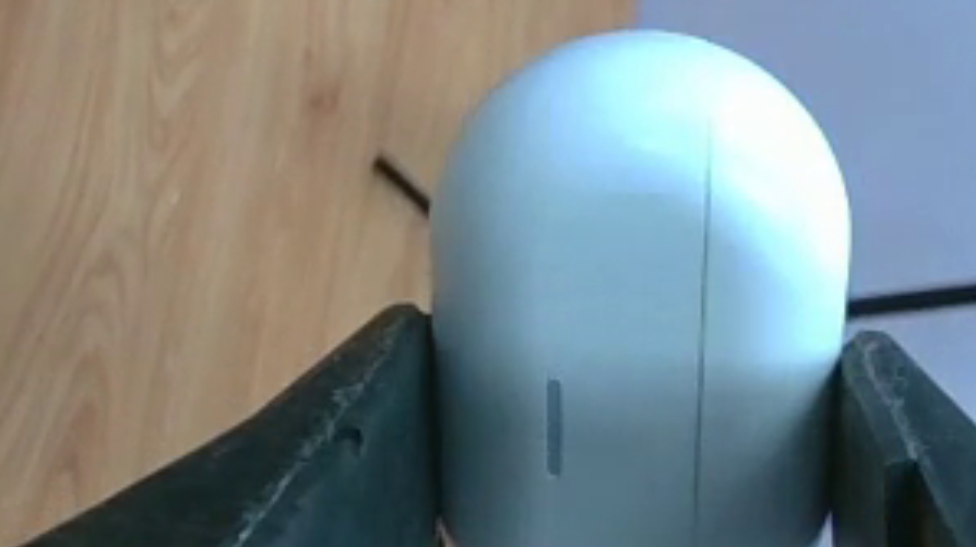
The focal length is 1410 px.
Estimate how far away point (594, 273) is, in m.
0.12
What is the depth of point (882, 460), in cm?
10.6
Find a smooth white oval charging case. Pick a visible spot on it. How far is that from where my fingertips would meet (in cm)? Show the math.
Where the fingertips would meet: pixel (636, 356), depth ~ 14.9 cm
Smooth white oval charging case: pixel (643, 342), depth ~ 12.3 cm
Ahead = object depth - fingertip depth = 12.3 - 14.9 = -2.6 cm
Right of the fingertips ~ 0.2 cm
Down from the fingertips ~ -0.4 cm
Straight-line distance = sqrt(ahead**2 + right**2 + down**2) = sqrt((-2.6)**2 + 0.2**2 + (-0.4)**2) = 2.6 cm
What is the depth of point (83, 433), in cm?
49.8
